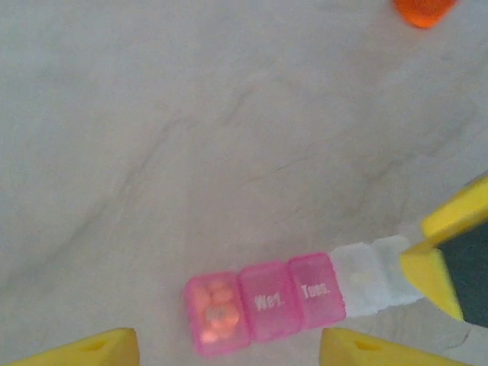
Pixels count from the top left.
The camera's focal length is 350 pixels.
What sign is the orange vial's horizontal offset from centre if rightward counts as positive, negative or positive?
[1] positive [2] negative
[1] positive
Could the gripper sweep through the whole right half of the photo and hit the orange vial?
[1] no [2] yes
[2] yes
